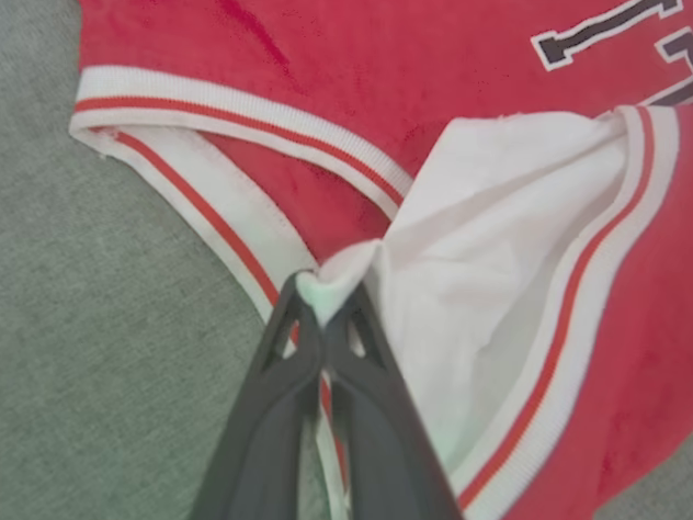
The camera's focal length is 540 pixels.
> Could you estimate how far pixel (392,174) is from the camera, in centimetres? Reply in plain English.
The depth of pixel (392,174) is 17.7 centimetres.
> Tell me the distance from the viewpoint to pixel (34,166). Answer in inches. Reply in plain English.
The estimated depth of pixel (34,166) from the camera is 7.2 inches.
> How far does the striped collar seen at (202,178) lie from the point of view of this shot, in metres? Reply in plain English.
From the viewpoint of this photo, the striped collar seen at (202,178) is 0.177 metres away.
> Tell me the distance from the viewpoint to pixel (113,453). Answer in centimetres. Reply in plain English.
Along the camera's viewing axis, pixel (113,453) is 17.2 centimetres out.
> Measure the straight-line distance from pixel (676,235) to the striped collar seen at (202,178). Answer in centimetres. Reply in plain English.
In the real scene, pixel (676,235) and the striped collar seen at (202,178) are separated by 15.9 centimetres, point to point.
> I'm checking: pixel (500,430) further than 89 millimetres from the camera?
yes
